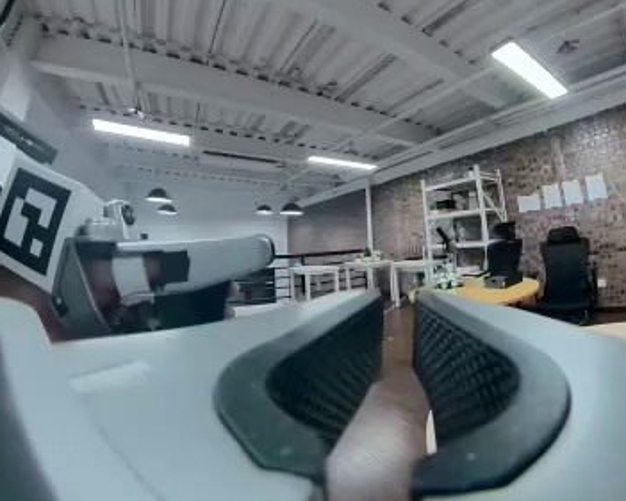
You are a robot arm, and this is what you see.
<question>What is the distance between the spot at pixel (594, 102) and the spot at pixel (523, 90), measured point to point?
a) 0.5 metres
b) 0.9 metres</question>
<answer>b</answer>
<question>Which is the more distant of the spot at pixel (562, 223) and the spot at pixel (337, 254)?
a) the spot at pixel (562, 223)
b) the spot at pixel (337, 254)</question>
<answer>b</answer>
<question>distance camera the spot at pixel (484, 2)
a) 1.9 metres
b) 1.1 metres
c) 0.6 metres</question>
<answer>b</answer>
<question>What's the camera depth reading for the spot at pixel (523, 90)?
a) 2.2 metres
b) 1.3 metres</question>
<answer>a</answer>
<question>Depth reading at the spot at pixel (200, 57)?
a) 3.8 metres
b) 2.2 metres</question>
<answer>b</answer>
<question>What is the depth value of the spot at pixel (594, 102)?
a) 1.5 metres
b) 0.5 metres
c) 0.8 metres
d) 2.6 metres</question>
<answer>a</answer>
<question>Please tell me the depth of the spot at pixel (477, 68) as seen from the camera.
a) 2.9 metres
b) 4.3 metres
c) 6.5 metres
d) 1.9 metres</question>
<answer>d</answer>
